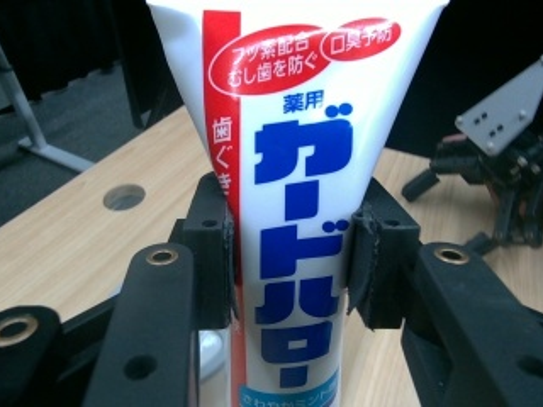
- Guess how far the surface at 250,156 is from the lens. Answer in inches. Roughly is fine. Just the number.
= 3
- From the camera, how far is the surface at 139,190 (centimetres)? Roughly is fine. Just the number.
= 44
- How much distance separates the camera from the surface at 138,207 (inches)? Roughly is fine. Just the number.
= 17
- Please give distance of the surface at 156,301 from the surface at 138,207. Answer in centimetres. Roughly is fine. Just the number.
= 38
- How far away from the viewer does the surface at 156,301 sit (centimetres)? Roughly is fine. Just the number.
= 6
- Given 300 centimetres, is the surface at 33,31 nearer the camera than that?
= yes
